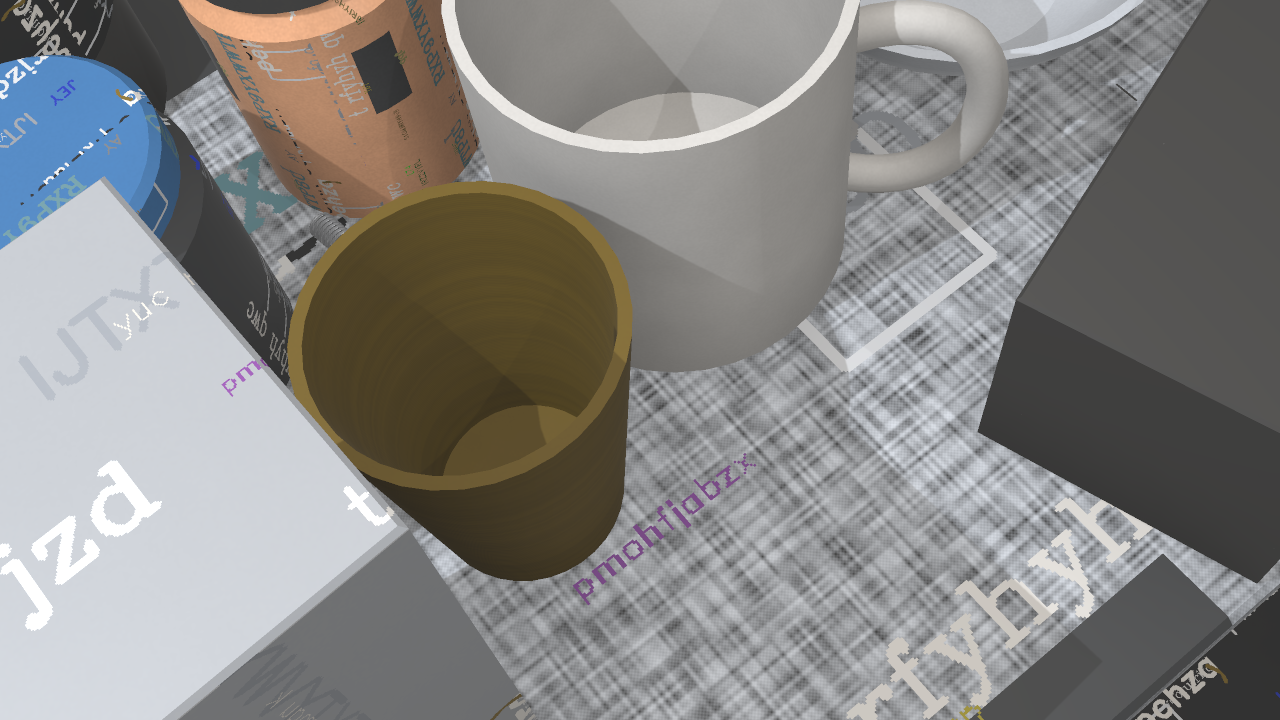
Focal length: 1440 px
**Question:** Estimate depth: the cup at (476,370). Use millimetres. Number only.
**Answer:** 361

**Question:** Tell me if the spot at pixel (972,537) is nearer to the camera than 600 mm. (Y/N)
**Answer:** Y.

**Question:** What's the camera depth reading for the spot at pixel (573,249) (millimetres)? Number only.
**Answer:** 309

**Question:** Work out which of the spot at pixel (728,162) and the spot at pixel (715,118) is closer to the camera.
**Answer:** spot at pixel (728,162)

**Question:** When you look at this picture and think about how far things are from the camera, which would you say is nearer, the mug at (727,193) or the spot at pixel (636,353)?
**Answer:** mug at (727,193)

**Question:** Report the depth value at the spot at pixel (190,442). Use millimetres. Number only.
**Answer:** 176

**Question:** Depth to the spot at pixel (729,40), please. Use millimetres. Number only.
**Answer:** 394

